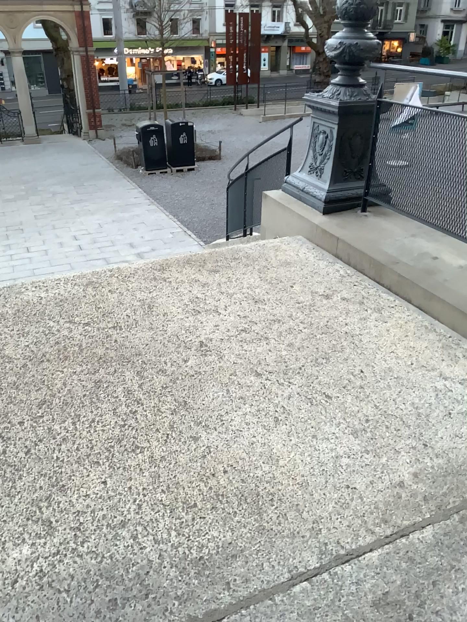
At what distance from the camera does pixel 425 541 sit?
5.20 ft

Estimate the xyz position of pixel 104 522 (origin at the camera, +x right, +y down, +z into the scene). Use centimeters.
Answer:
(-41, 70, 166)

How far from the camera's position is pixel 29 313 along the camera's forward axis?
2.88m

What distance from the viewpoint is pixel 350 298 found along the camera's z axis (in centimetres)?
303

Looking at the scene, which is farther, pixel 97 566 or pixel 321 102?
pixel 321 102

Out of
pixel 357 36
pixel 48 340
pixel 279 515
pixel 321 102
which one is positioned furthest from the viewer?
pixel 321 102

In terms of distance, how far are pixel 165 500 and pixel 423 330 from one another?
5.33 ft

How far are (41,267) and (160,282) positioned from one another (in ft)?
3.69

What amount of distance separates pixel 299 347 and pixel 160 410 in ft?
2.62

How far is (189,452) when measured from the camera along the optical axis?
193 centimetres

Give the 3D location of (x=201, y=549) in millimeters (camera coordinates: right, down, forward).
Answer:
(-93, 747, 1571)

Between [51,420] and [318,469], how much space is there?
3.55ft

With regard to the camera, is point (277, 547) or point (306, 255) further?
point (306, 255)

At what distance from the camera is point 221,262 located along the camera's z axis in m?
3.49

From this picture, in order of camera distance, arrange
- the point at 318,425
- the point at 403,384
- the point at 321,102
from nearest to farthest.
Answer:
1. the point at 318,425
2. the point at 403,384
3. the point at 321,102

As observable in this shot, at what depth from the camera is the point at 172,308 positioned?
293cm

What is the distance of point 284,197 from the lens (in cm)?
419

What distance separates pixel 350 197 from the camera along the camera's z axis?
12.9 ft

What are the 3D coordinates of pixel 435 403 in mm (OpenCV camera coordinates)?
(849, 415, 2158)

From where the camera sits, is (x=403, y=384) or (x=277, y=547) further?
(x=403, y=384)

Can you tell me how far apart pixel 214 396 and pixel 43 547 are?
89 centimetres

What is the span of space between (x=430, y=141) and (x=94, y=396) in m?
2.46

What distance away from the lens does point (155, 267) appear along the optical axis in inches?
135
